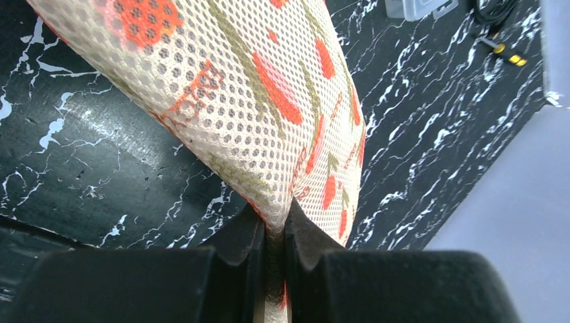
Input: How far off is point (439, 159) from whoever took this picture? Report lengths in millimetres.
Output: 547 mm
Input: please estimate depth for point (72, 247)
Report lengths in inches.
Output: 11.3 in
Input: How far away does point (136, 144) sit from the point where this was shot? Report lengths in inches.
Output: 10.8 in
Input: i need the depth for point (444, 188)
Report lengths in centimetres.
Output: 60.0 cm
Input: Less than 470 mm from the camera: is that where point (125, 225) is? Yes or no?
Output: yes
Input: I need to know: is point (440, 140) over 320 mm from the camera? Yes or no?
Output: yes
